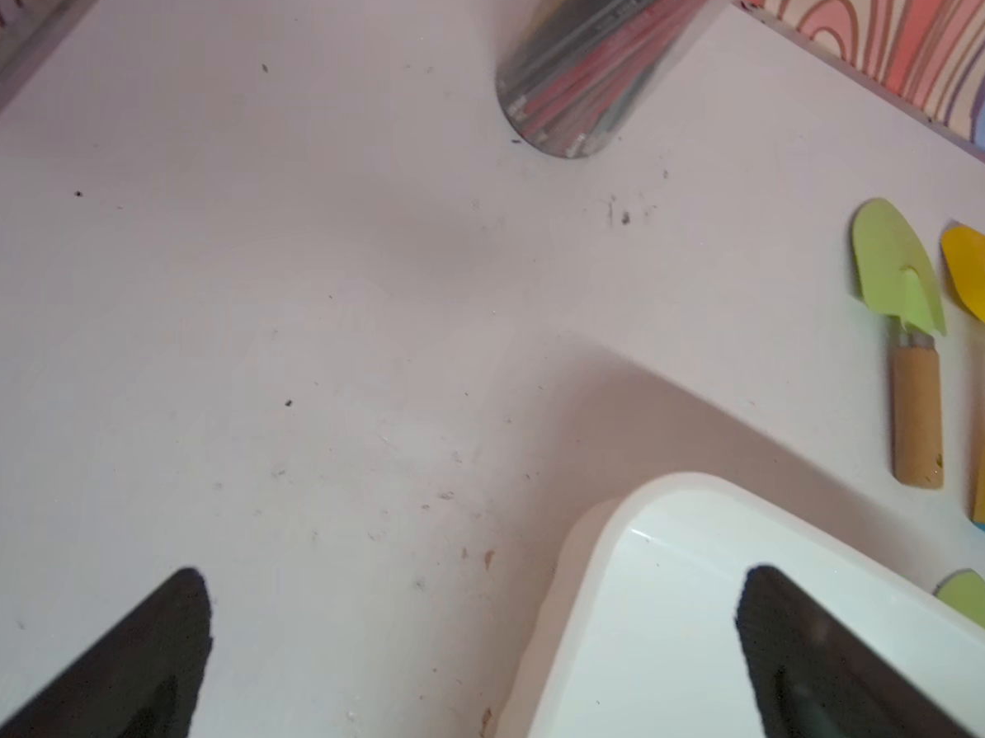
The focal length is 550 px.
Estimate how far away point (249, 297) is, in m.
0.27
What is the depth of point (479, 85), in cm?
33.7
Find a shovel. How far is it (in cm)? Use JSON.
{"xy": [901, 292], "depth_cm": 35.9}
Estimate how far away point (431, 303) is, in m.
0.29
